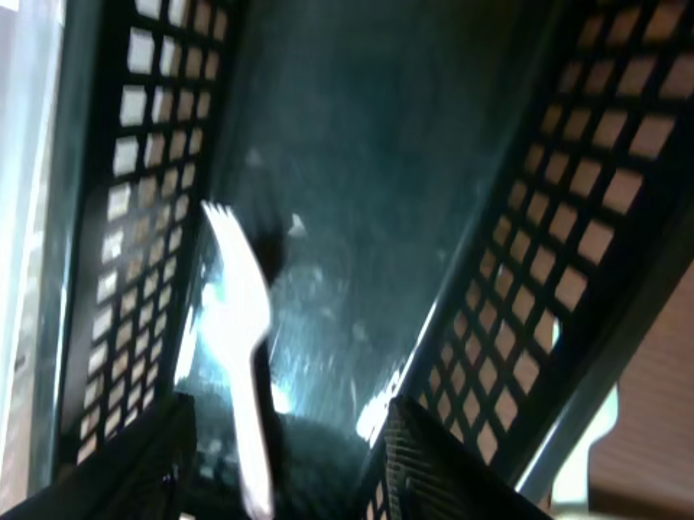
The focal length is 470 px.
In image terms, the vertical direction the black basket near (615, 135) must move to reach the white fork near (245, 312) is down.
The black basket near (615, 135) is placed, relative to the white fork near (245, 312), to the right in this shot.
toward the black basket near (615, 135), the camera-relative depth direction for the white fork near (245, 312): closer
